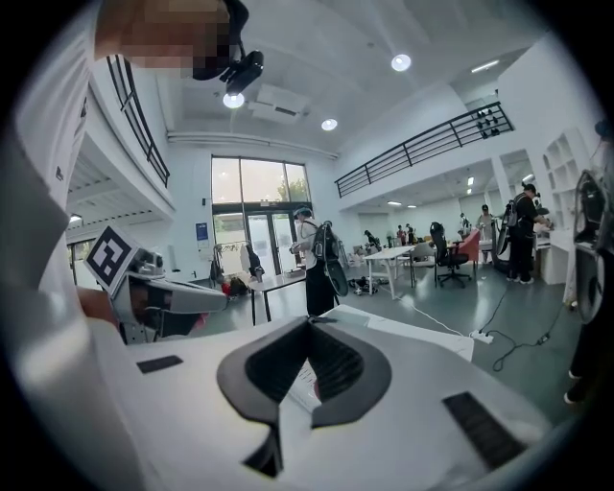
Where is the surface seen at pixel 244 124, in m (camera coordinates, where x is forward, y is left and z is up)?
(3.573, 2.010, 3.759)

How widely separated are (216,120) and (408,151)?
19.195 ft

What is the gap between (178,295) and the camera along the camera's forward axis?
0.13 m

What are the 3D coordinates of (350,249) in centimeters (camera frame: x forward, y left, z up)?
(579.5, -177.1, -28.9)

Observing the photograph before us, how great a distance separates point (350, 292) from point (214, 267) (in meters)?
3.52

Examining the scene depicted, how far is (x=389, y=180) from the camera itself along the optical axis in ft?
12.85

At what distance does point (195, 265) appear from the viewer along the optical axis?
3308 mm

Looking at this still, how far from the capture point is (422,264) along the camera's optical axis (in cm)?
228.8

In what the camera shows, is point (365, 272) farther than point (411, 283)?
Yes

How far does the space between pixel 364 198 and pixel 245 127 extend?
4722mm

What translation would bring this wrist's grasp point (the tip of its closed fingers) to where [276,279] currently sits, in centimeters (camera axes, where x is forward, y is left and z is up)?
(192.8, 44.4, -48.3)

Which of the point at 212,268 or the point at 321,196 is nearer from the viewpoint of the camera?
the point at 212,268

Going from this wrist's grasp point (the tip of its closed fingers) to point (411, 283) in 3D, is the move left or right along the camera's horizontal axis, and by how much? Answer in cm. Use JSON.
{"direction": "right", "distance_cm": 211.8}

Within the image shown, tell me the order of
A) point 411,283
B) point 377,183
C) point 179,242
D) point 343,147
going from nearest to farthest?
1. point 411,283
2. point 179,242
3. point 377,183
4. point 343,147

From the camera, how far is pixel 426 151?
9.194 feet

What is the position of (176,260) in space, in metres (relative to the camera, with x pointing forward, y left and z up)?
(3.043, 3.516, -0.470)

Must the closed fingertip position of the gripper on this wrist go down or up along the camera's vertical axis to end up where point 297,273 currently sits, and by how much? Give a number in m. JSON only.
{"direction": "down", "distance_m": 0.395}

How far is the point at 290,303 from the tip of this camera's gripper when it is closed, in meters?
3.11

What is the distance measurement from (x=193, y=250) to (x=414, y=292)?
518.0 centimetres

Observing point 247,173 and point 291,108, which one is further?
point 247,173

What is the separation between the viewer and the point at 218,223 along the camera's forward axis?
3.82 m

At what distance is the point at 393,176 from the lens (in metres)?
3.79

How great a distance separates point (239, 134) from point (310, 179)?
2.98 meters

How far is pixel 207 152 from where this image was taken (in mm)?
3592

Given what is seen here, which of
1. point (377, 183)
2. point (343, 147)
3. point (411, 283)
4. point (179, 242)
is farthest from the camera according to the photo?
point (343, 147)

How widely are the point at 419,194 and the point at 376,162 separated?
177.7 centimetres

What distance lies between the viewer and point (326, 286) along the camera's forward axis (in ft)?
5.52
